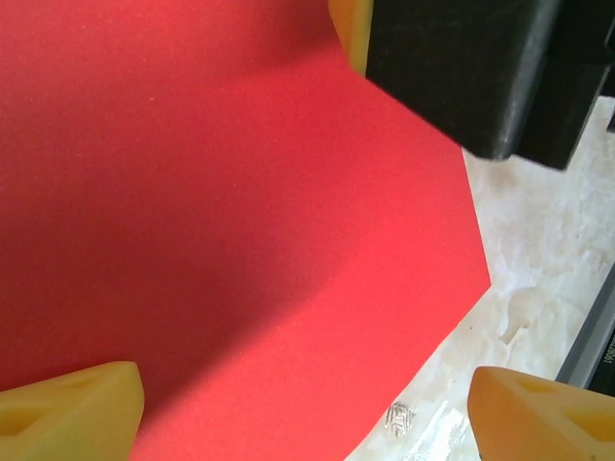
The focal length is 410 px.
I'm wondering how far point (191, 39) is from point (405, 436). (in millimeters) 161 mm
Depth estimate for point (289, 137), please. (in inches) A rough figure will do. 4 in
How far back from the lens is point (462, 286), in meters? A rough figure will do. 0.19 m
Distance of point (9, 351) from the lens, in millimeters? 74 mm
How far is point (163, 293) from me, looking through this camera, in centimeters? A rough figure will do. 9 cm
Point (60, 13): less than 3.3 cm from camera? No
